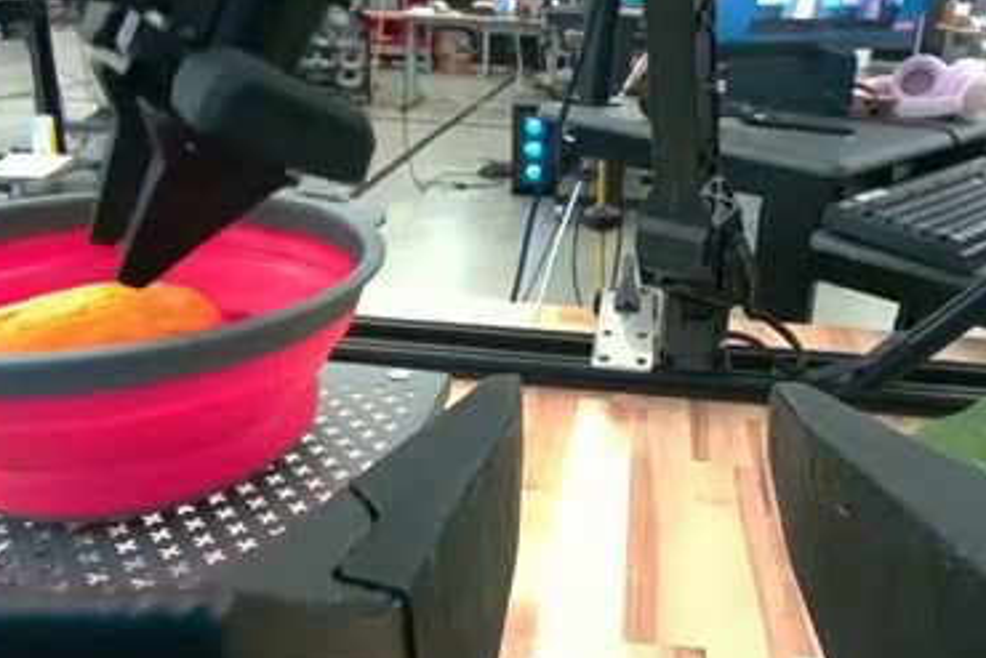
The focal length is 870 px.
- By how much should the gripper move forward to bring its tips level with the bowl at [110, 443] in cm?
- 14.0 cm
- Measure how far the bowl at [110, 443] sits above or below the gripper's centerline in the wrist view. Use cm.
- 9.2 cm down
